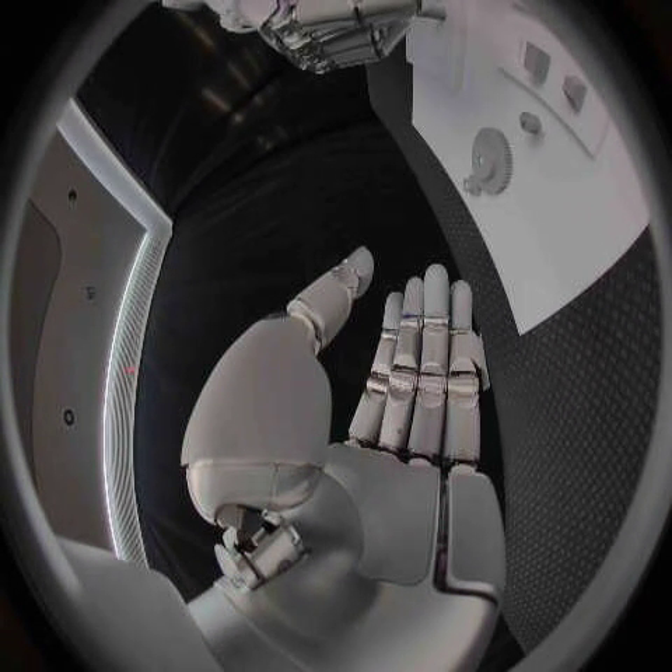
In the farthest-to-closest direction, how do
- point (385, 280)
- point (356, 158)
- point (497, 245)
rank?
point (356, 158) > point (385, 280) > point (497, 245)

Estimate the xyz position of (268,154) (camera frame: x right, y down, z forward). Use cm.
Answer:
(-49.7, -101.7, 104.6)

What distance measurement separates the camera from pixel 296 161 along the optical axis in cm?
97.8

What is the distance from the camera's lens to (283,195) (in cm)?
92.6

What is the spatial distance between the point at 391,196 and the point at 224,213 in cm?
103.6

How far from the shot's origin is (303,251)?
81.1cm

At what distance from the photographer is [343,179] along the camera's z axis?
86.3 cm

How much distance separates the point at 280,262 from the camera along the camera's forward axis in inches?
32.40

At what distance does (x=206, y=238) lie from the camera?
3.321 feet

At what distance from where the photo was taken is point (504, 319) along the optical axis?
19.1 cm

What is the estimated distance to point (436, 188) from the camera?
28.9cm

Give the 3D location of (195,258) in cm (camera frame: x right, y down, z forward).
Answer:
(-94.5, -41.1, 100.0)

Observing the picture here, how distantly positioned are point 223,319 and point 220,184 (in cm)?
96.4

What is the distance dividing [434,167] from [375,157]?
0.807 metres

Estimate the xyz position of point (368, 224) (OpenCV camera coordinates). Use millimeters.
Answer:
(130, -393, 776)

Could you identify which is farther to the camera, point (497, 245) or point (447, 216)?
point (447, 216)

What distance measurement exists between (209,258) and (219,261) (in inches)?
4.29

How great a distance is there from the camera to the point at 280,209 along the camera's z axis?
2.970 ft

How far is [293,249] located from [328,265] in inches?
7.61

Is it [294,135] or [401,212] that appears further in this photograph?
[294,135]

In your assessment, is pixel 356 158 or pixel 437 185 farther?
pixel 356 158

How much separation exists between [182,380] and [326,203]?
104.4 centimetres

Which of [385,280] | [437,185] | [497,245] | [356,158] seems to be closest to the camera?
[497,245]
